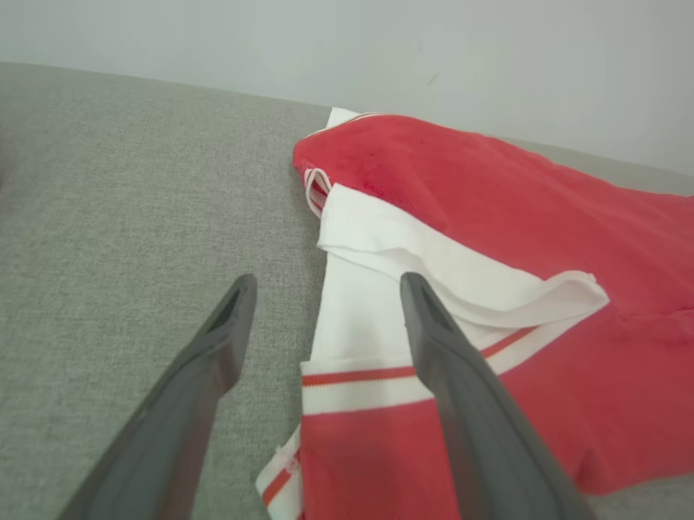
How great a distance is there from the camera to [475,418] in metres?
0.066

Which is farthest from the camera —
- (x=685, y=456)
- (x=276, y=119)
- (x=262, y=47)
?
(x=262, y=47)

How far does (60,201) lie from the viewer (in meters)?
0.173

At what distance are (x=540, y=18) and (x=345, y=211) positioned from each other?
504 millimetres

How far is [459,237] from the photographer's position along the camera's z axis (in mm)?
204

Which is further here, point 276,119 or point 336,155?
point 276,119

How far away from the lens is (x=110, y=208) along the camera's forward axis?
17.7cm

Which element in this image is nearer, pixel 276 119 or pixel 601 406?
pixel 601 406

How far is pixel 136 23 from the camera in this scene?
0.424 metres

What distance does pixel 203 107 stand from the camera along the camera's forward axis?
27.9 cm

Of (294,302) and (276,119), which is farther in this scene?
(276,119)

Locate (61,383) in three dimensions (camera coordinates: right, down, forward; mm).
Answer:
(-105, 46, 118)

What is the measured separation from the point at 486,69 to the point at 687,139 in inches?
16.86

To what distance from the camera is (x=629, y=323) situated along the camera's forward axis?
193 millimetres

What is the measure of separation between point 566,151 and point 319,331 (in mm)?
422

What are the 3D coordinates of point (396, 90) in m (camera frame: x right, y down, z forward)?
(0.072, -0.248, 0.527)

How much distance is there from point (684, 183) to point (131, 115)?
0.615 meters

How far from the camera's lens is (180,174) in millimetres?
208

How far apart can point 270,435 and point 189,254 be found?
0.310 ft

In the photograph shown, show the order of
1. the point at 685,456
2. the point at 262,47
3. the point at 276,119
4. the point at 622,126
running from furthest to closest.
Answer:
the point at 622,126, the point at 262,47, the point at 276,119, the point at 685,456

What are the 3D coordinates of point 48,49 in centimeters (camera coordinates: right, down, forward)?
(-38.8, -27.6, 42.5)

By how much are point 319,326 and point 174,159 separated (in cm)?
15.2

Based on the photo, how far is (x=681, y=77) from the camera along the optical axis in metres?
0.557
